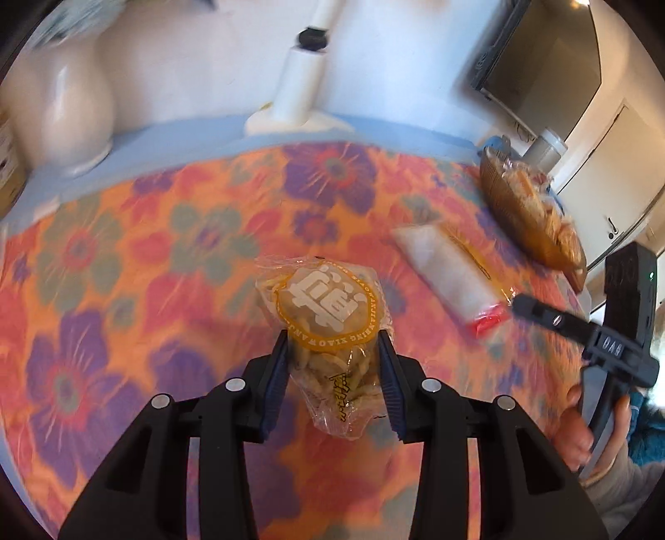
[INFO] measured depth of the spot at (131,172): 170 mm
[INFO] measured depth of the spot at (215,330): 139 mm
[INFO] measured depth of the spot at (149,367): 111 mm
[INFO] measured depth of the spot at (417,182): 308 mm
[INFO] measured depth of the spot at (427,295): 208 mm
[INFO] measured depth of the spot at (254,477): 99 mm
